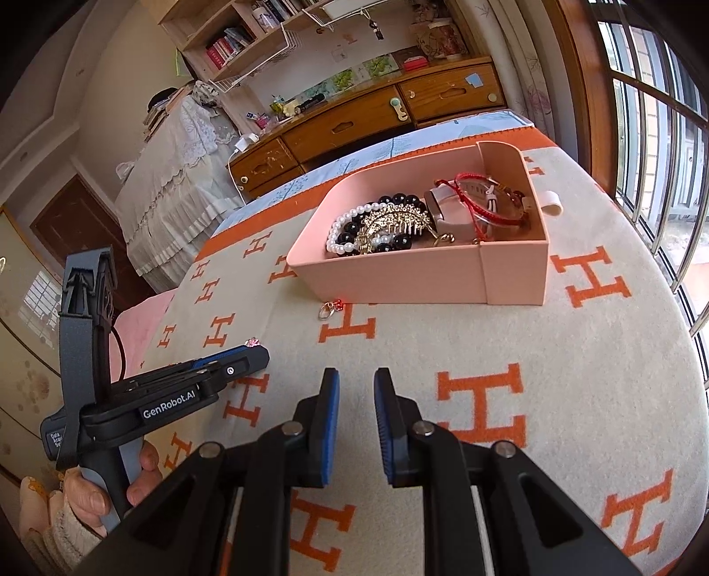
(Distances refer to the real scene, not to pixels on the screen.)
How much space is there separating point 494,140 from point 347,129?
760mm

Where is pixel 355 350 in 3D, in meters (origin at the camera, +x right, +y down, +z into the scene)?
(0.000, 0.030, 0.180)

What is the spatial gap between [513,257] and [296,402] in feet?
0.527

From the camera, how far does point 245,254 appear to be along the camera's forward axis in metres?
0.377

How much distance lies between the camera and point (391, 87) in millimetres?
680

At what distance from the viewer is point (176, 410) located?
4.32 inches

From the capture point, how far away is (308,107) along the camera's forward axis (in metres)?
1.108

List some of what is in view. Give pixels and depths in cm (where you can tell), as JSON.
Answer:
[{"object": "red stone", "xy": [329, 310], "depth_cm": 21.5}, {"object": "pink box", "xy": [399, 278], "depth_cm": 16.4}, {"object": "pink stone", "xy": [252, 341]}]

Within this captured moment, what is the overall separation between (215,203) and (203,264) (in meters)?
0.895

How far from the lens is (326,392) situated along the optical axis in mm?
102

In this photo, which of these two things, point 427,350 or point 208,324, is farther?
point 208,324

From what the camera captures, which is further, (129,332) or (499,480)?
(129,332)

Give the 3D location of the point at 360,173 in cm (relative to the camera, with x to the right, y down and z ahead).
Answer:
(0.4, -13.0, 24.6)

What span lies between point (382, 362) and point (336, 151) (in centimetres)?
106.7

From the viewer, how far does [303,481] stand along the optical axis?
68 millimetres

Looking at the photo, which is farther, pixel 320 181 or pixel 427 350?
pixel 320 181

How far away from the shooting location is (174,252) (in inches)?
57.10

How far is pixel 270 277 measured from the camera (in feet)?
0.971
